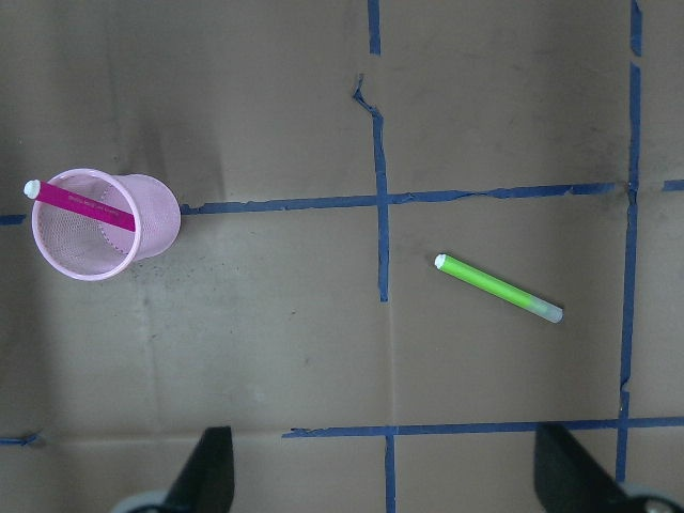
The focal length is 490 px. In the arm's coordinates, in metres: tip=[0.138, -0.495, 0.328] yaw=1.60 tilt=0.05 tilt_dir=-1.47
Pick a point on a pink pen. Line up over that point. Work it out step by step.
Pink pen: at (41, 191)
Going straight down, the gripper lands at: (373, 282)
Error right in the image: about -0.251 m
Error up in the image: about 0.091 m
Image right, in the arm's axes = (cos(yaw), sin(yaw)) = (cos(1.60), sin(1.60)) = (-0.029, 1.000)
Image up, in the arm's axes = (-sin(yaw), cos(yaw)) = (-1.000, -0.029)
Move = error right * image right + error up * image up = -0.251 * (-0.029, 1.000) + 0.091 * (-1.000, -0.029) = (-0.084, -0.254) m
New position = tip + move = (0.138, -0.495) + (-0.084, -0.254) = (0.054, -0.749) m
Length of the move = sqrt((-0.084)^2 + (-0.254)^2) = 0.268 m
Lined up to begin with (within 0.02 m)? 0.268 >= 0.02, so no
